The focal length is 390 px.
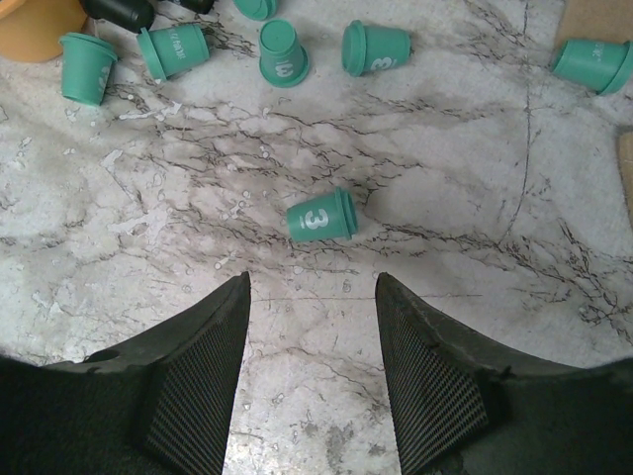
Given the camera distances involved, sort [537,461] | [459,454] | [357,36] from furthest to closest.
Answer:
[357,36]
[459,454]
[537,461]

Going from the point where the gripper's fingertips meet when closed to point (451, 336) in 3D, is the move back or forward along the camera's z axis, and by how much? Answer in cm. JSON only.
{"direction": "back", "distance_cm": 6.3}

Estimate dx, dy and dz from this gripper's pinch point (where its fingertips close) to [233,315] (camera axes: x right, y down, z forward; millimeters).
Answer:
(-22, 6, -24)

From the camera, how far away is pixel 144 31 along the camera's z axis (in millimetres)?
262

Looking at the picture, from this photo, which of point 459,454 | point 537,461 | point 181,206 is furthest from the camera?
point 181,206

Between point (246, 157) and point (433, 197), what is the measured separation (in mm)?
139

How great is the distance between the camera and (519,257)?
0.903 ft

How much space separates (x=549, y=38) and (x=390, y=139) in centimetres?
14.7

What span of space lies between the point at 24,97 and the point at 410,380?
0.347 meters

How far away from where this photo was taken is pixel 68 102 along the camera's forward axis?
291mm

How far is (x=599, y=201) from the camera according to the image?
0.914 ft

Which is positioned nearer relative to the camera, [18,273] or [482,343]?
[482,343]

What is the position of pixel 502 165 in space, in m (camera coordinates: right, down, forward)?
(0.135, -0.054, 0.283)

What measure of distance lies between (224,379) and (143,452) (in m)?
0.046

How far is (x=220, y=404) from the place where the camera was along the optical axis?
10.8cm

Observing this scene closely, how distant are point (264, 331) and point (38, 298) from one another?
0.165 m

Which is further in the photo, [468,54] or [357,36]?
[468,54]

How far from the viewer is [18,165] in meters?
0.286

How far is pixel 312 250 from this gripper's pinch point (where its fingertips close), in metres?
0.129

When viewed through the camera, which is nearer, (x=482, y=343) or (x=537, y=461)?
(x=537, y=461)

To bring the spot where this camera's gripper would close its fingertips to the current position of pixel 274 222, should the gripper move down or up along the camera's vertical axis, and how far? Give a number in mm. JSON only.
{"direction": "up", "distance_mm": 31}

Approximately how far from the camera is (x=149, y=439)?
0.066 meters

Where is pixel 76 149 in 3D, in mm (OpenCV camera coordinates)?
(-181, -67, 287)

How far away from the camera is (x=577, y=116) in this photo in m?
0.286

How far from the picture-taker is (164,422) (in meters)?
0.071

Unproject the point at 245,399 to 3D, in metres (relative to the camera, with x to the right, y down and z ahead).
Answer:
(-0.050, 0.110, 0.267)

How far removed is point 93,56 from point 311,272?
0.214 metres
